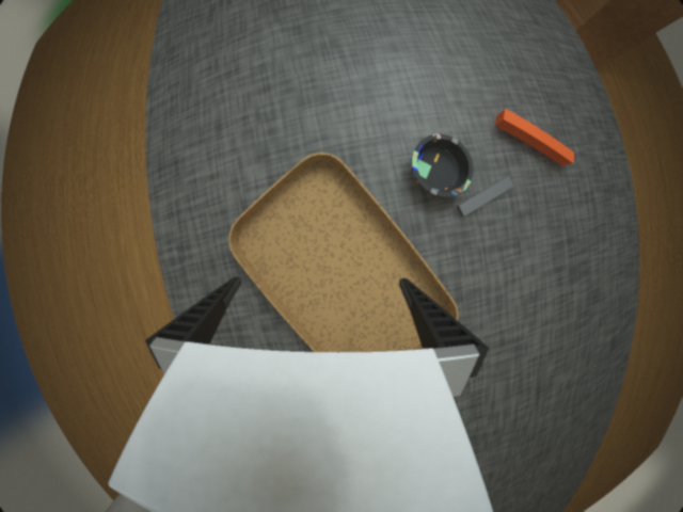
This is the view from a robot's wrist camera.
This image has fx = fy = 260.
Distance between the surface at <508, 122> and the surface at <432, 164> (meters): 0.091 m
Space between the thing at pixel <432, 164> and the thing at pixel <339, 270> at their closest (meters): 0.036 m
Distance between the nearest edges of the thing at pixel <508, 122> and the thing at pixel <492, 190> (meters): 0.048 m
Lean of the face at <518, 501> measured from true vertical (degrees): 90 degrees
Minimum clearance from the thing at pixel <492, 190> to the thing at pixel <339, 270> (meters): 0.054 m
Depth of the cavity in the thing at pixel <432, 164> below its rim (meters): 0.015 m
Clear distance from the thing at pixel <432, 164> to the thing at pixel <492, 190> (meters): 0.011 m
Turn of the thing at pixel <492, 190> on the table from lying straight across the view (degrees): 30 degrees
